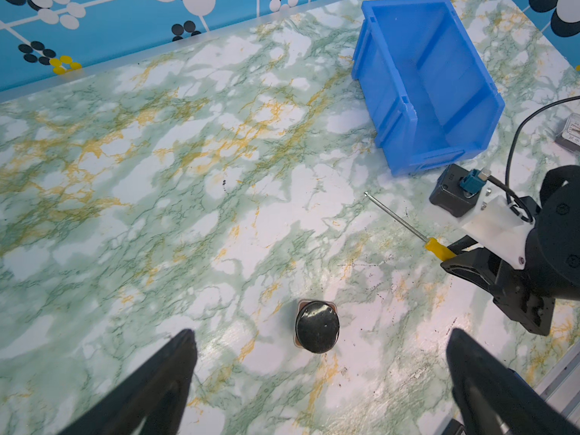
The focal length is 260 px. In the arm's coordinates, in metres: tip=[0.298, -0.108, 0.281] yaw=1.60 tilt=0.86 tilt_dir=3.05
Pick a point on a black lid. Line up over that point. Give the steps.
Black lid: at (318, 323)
Spot straight below the gripper: (284, 318)
Error right in the image ≈ 0.028 m
Error up in the image ≈ -0.001 m
Image right, in the arm's axes = (cos(yaw), sin(yaw)) = (cos(1.60), sin(1.60)) = (-0.029, 1.000)
Image up, in the arm's axes = (-sin(yaw), cos(yaw)) = (-1.000, -0.029)
Move = error right × image right + error up × image up = 0.028 × (-0.029, 1.000) + (-0.001) × (-1.000, -0.029) = (0.000, 0.028) m
Target = tip + move = (0.298, -0.108) + (0.000, 0.028) = (0.298, -0.080) m
Length of the move = √(0.000² + 0.028²) = 0.028 m
Lined up before moving (within 0.02 m)? 0.028 ≥ 0.02, so no
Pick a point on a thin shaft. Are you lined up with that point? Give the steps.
Thin shaft: at (366, 194)
Spot straight below the gripper: (284, 318)
Error right in the image ≈ 0.125 m
Error up in the image ≈ 0.172 m
Image right, in the arm's axes = (cos(yaw), sin(yaw)) = (cos(1.60), sin(1.60)) = (-0.029, 1.000)
Image up, in the arm's axes = (-sin(yaw), cos(yaw)) = (-1.000, -0.029)
Move = error right × image right + error up × image up = 0.125 × (-0.029, 1.000) + 0.172 × (-1.000, -0.029) = (-0.176, 0.120) m
Target = tip + move = (0.298, -0.108) + (-0.176, 0.120) = (0.122, 0.012) m
Length of the move = √((-0.176)² + 0.120²) = 0.213 m
Lined up (within 0.02 m)? 0.213 ≥ 0.02, so no
